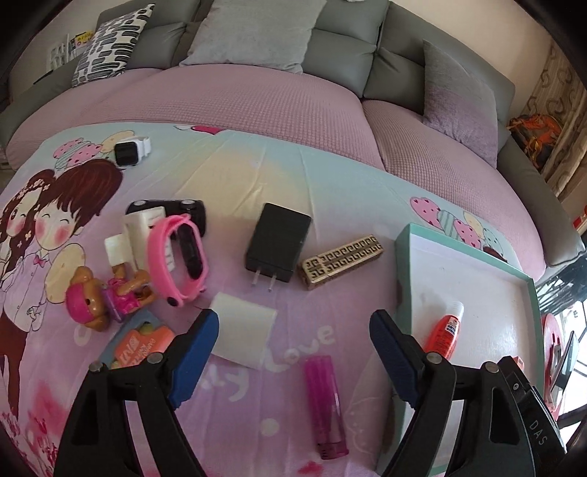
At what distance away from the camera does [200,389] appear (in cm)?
12.3

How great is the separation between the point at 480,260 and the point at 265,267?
0.853 feet

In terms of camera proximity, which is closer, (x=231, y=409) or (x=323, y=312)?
(x=231, y=409)

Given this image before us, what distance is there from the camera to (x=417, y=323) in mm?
176

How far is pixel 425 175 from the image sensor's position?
0.368m

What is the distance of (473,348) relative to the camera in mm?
167

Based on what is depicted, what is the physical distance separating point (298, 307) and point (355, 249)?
0.231ft

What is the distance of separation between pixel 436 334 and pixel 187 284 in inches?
8.22

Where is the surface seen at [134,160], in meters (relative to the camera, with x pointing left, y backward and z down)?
(0.191, -0.207, -0.111)

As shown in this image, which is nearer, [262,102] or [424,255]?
[424,255]

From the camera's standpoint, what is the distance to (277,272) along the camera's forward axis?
16.5 centimetres

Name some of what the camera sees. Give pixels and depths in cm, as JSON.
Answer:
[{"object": "gold patterned box", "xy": [343, 260], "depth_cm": 18.2}, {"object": "shallow green-rimmed white tray", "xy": [403, 264], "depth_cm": 18.7}, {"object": "black toy car", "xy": [167, 211], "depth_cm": 15.4}, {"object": "black charger plug", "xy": [277, 241], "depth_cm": 16.8}, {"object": "pink wristband", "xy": [178, 257], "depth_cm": 16.9}, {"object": "pink lighter", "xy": [325, 400], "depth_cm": 12.8}]

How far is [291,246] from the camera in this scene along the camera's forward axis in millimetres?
168

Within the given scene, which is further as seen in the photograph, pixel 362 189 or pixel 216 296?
pixel 362 189

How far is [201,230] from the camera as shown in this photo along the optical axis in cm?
17.6

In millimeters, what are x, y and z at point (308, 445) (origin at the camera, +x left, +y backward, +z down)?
(-11, -113, 133)

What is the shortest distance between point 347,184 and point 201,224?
0.569 ft

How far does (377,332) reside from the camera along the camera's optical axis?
9.9cm
